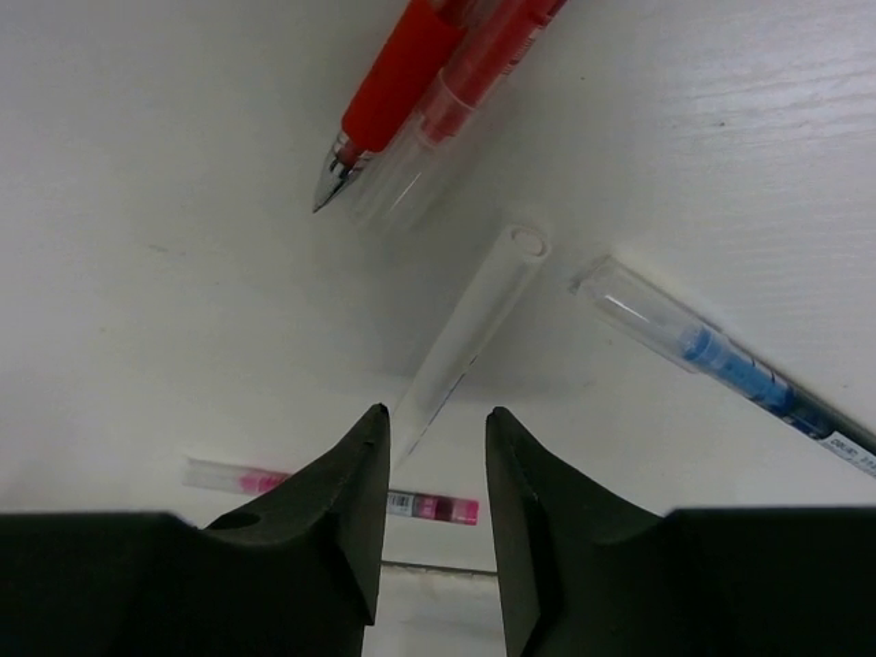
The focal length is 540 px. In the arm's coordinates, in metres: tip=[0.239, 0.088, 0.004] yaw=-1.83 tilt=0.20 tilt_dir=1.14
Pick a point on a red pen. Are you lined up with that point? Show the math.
Red pen: pixel (427, 34)
Where the gripper would land: (453, 349)
Offset right in the image ≈ -0.003 m
Offset up in the image ≈ 0.091 m
Image right, in the arm's axes = (cos(yaw), sin(yaw)) = (cos(-1.83), sin(-1.83)) = (-0.256, -0.967)
Image up, in the arm's axes = (-sin(yaw), cos(yaw)) = (0.967, -0.256)
Move = offset right × image right + offset up × image up = -0.003 × (-0.256, -0.967) + 0.091 × (0.967, -0.256) = (0.089, -0.020) m
Target = tip + move = (0.239, 0.088) + (0.089, -0.020) = (0.328, 0.068) m
Length of the move = √(0.089² + (-0.020)²) = 0.091 m
Lined up (within 0.02 m)? 0.091 ≥ 0.02, so no
